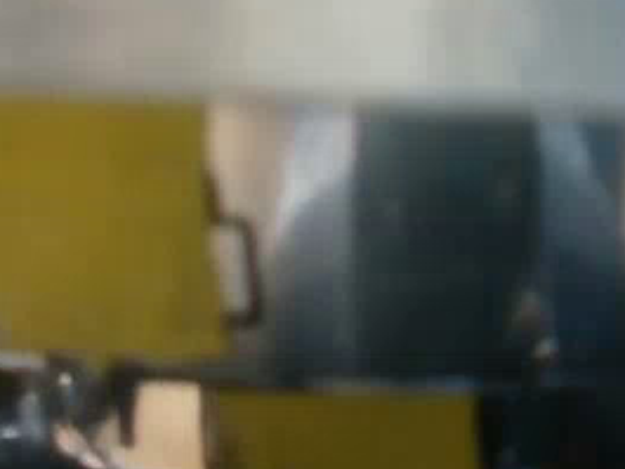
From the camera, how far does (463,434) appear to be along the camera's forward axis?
7.2 centimetres

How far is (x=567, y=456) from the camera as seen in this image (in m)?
0.080

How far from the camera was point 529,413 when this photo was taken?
78 mm

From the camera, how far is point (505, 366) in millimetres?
66

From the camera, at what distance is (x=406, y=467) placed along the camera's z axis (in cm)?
7.3
